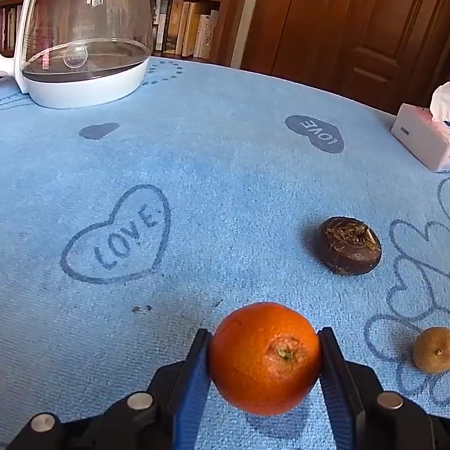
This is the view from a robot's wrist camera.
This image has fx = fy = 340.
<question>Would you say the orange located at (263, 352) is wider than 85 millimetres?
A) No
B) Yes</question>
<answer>A)</answer>
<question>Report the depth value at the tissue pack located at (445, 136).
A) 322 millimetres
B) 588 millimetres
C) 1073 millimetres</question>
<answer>A)</answer>
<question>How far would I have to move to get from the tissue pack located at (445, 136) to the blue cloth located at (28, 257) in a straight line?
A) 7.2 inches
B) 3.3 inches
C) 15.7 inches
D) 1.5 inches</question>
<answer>C)</answer>
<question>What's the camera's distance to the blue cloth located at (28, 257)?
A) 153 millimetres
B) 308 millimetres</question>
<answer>A)</answer>
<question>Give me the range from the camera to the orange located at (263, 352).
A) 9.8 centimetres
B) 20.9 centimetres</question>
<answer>A)</answer>
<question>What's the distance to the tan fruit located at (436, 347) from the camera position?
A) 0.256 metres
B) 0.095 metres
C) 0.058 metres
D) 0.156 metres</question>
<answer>D)</answer>
